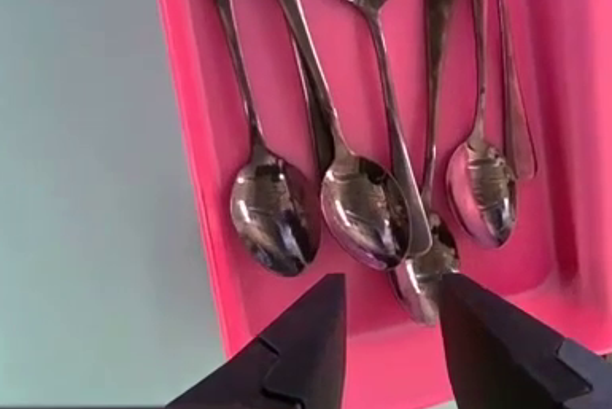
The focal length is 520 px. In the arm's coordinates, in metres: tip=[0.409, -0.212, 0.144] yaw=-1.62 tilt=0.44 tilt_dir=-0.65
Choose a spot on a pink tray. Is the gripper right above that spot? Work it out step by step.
Pink tray: at (576, 269)
Spot straight below the gripper: (316, 263)
Error right in the image ≈ 0.135 m
Error up in the image ≈ -0.006 m
Image right, in the arm's axes = (cos(yaw), sin(yaw)) = (cos(-1.62), sin(-1.62)) = (-0.049, -0.999)
Image up, in the arm's axes = (-sin(yaw), cos(yaw)) = (0.999, -0.049)
Move = error right * image right + error up * image up = 0.135 * (-0.049, -0.999) + (-0.006) * (0.999, -0.049) = (-0.013, -0.135) m
New position = tip + move = (0.409, -0.212) + (-0.013, -0.135) = (0.396, -0.347) m
Length of the move = sqrt((-0.013)^2 + (-0.135)^2) = 0.136 m
Lined up (within 0.02 m)? 0.136 >= 0.02, so no
